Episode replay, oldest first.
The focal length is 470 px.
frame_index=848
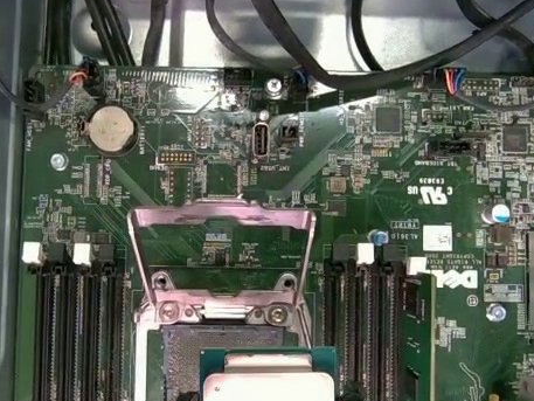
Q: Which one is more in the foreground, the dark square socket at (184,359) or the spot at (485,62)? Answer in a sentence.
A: The dark square socket at (184,359) sits closer.
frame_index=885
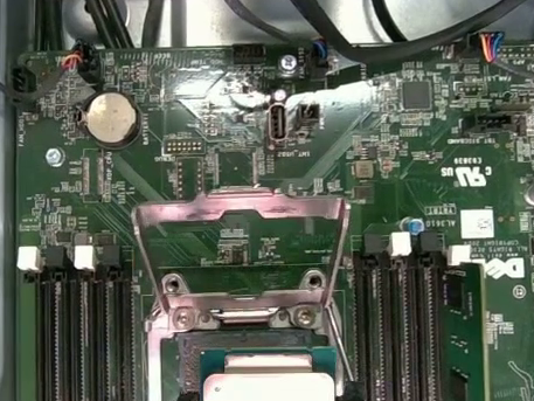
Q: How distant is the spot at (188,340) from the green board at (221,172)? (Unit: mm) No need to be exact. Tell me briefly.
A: Just about 67 mm.
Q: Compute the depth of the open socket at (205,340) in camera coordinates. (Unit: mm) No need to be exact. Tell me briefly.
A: 165 mm from the camera.
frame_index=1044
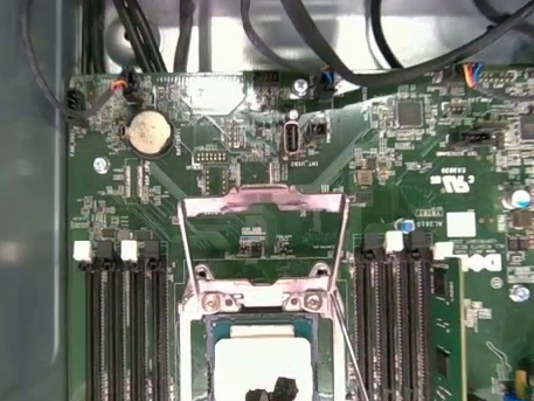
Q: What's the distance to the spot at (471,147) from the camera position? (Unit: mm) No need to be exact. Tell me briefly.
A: Depth: 226 mm.
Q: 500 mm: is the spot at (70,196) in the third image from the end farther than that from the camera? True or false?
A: False.
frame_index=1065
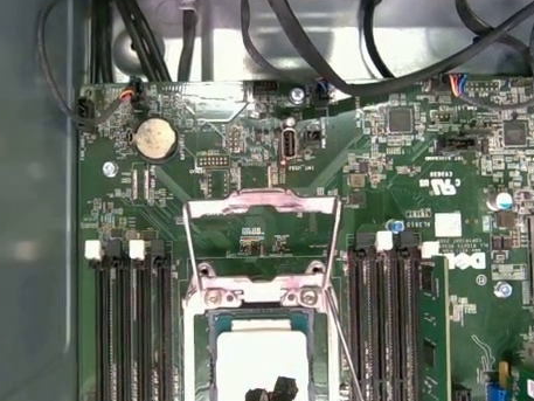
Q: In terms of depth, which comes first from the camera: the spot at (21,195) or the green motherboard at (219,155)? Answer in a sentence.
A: The closer one is the spot at (21,195).
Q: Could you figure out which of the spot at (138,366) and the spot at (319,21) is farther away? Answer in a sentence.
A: The spot at (319,21) lies farther out.
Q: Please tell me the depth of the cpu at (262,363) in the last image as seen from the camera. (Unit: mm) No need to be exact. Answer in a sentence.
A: It's 218 mm away.
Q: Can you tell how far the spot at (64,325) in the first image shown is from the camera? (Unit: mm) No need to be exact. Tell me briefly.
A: Somewhere near 193 mm.
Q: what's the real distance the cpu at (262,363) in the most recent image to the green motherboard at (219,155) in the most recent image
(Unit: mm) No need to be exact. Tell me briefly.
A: Best guess: 105 mm.
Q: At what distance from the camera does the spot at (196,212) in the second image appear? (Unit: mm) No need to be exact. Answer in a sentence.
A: It's 184 mm away.
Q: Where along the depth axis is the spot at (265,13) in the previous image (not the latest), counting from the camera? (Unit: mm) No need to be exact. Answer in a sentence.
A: I'd say 242 mm.
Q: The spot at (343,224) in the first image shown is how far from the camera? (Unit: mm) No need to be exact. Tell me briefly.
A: About 209 mm.
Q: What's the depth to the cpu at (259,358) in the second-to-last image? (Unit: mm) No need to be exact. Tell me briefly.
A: Roughly 205 mm from the viewpoint.
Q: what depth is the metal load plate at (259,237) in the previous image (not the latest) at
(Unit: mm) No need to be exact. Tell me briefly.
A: Around 218 mm.
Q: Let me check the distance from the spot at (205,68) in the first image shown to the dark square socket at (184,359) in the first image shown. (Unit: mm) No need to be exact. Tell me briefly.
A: Around 129 mm, point to point.
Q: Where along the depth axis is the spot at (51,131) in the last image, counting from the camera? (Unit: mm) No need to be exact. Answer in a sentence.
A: That's 205 mm.
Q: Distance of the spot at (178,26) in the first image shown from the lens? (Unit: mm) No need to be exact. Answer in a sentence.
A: It's about 227 mm away.
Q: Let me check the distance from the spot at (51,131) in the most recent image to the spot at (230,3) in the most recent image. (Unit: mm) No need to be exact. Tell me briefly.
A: Best guess: 119 mm.
